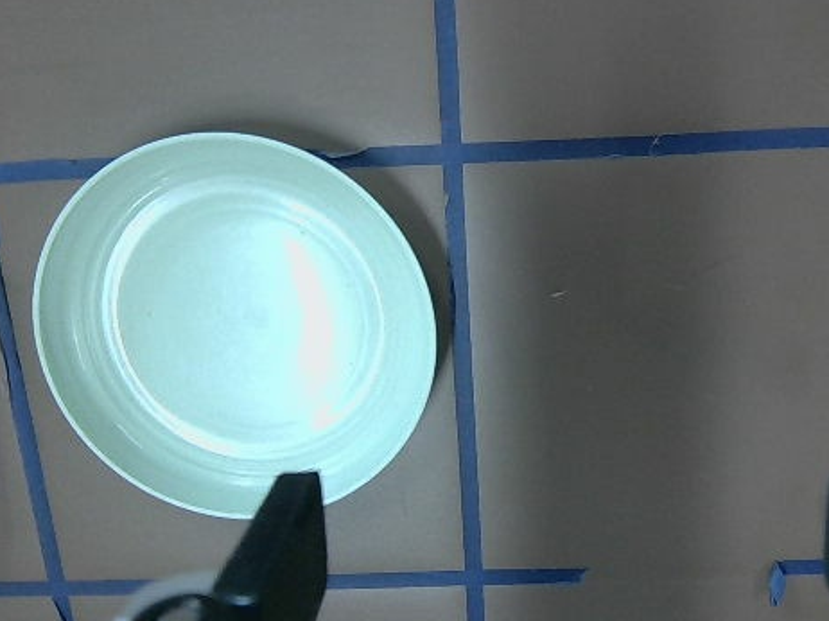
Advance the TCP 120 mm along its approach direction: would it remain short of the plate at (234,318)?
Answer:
Yes.
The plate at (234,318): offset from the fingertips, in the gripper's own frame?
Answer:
Go 159 mm to the left, 32 mm down and 263 mm forward.
